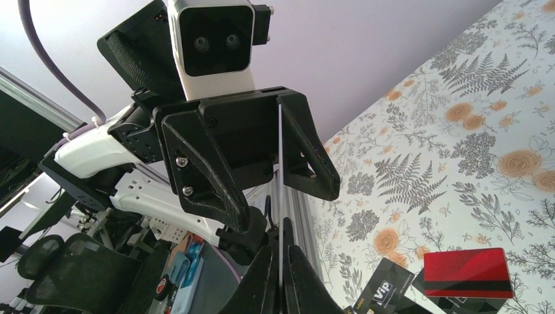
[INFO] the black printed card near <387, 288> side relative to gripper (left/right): right
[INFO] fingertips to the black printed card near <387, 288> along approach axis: 8 in
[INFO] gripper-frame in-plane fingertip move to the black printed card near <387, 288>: right: 5 in and down: 10 in
